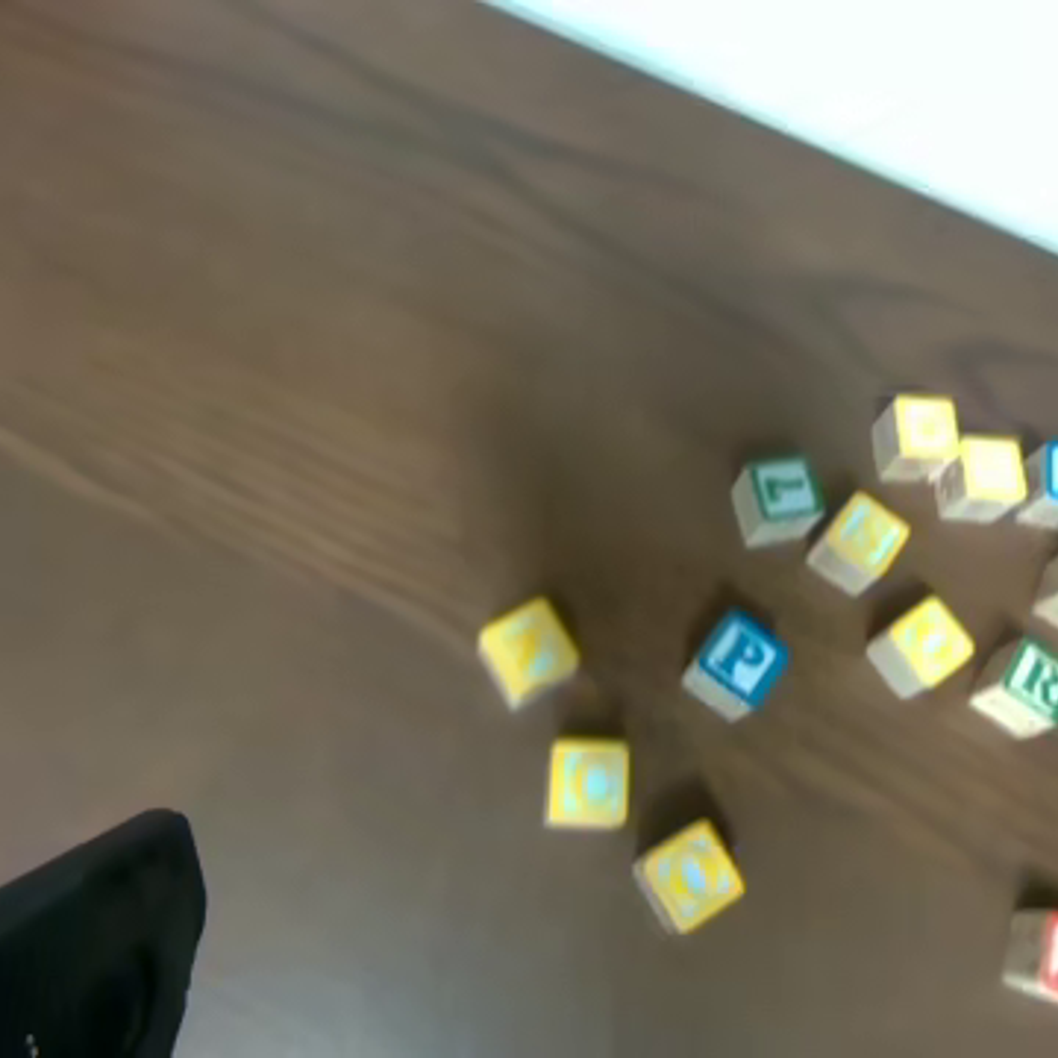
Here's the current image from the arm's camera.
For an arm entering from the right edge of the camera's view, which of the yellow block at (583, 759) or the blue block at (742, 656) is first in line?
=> The blue block
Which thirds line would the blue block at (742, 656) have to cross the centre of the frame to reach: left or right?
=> Left
